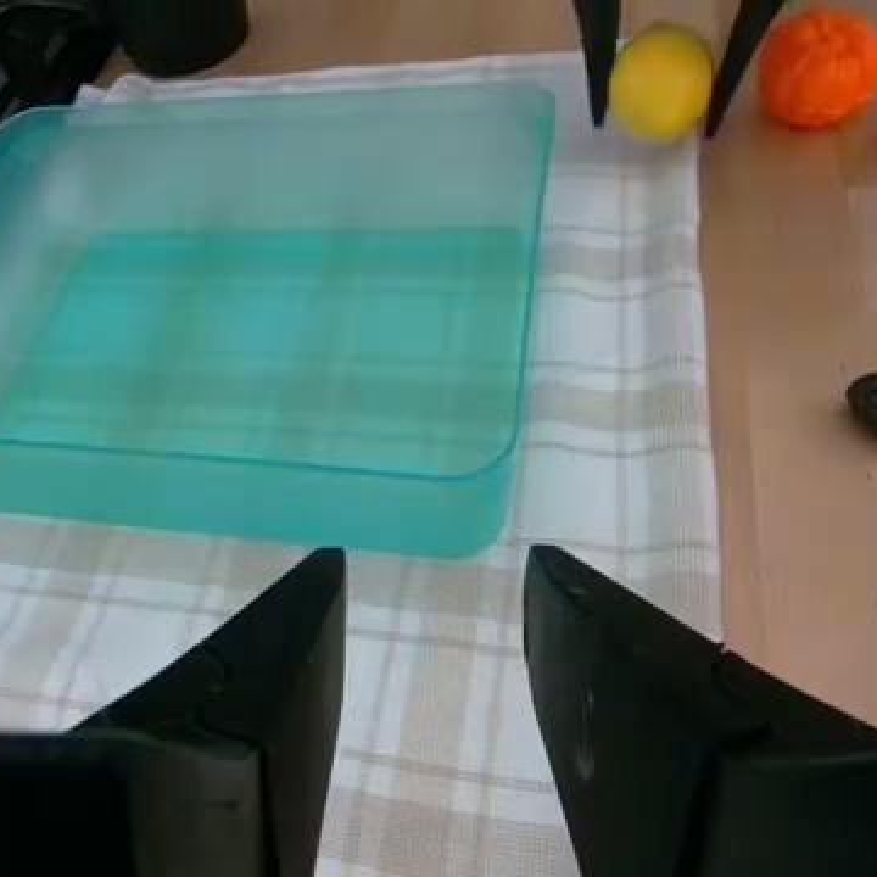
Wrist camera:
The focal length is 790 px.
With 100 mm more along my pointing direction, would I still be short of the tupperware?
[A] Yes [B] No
[A] Yes
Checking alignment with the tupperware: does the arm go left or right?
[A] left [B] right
[A] left
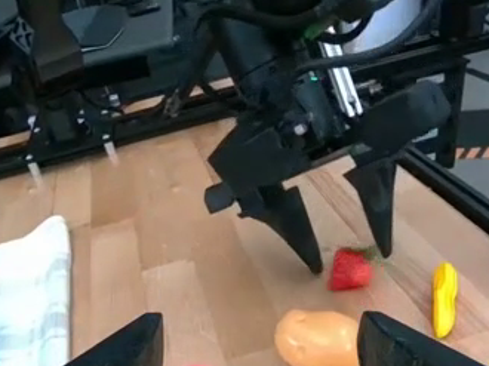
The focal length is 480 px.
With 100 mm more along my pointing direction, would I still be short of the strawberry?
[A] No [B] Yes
[B] Yes
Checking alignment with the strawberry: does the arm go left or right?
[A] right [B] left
[A] right
